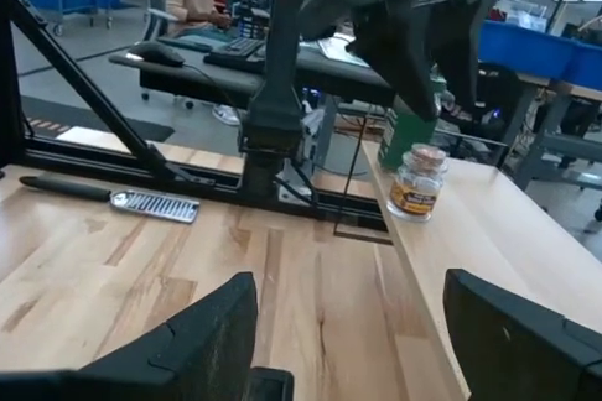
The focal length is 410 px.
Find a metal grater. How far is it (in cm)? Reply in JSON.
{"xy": [175, 208], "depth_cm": 56.4}
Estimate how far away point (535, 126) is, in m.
2.661
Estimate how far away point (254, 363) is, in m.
0.369
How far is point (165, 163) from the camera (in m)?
0.593
